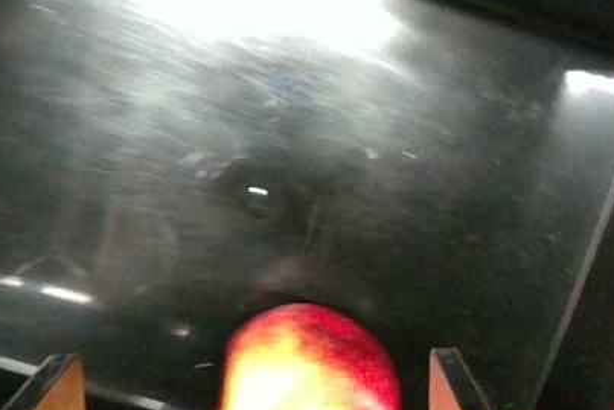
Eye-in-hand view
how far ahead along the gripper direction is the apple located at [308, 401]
40 mm.

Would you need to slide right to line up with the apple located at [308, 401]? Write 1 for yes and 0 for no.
1

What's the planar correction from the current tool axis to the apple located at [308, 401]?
Right: 14 mm, down: 33 mm.

